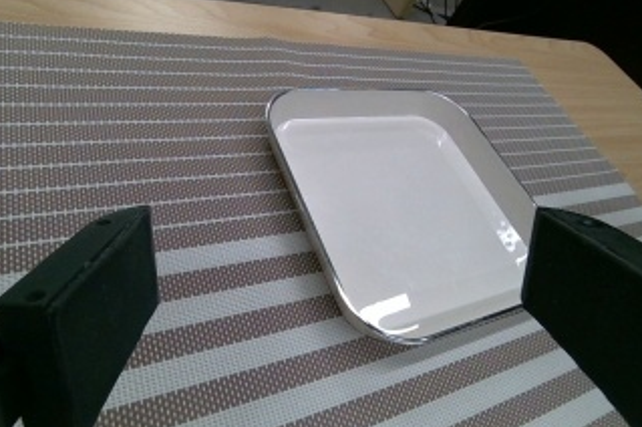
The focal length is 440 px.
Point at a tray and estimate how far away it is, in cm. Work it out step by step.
Position in the image: (415, 204)
Endpoints: (367, 91), (464, 323)
Span in the image = sqrt((464 - 367)**2 + (323 - 91)**2) = 251 px
Real span ~ 14.8 cm
Distance from the camera = focal length * real span / span in the image = 440 * 14.8 / 251 = 25.9 cm
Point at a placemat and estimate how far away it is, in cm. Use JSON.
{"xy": [93, 121], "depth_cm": 21.3}
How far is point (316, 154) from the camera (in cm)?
25.1
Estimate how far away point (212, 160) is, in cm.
22.4
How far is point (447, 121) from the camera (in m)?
0.299
